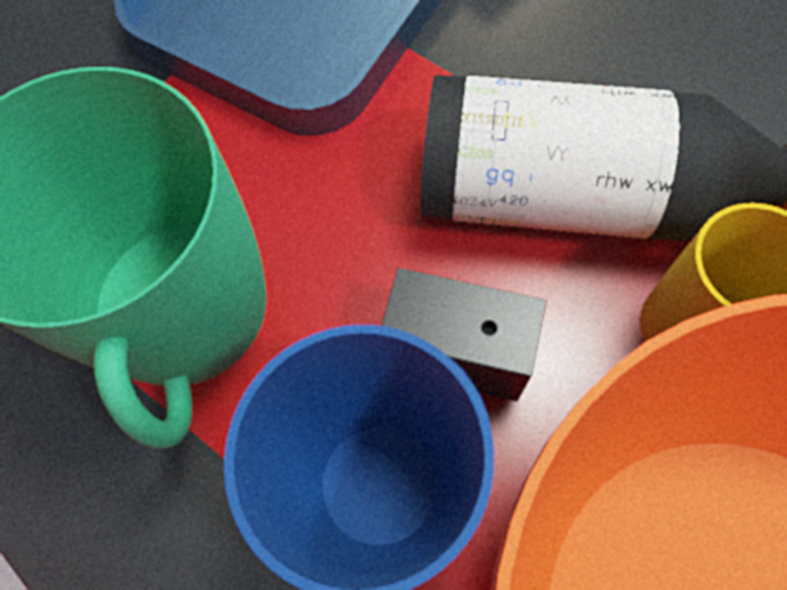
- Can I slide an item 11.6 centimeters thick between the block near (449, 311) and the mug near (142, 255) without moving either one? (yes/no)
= no
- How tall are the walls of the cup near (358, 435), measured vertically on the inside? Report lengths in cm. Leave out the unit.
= 9.4
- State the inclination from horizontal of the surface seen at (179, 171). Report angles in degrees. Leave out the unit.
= 85
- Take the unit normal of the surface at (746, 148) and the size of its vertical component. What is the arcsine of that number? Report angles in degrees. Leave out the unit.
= 59
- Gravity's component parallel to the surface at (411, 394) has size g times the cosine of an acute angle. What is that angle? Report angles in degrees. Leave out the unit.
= 10
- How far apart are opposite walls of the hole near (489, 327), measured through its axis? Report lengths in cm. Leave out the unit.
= 0.7
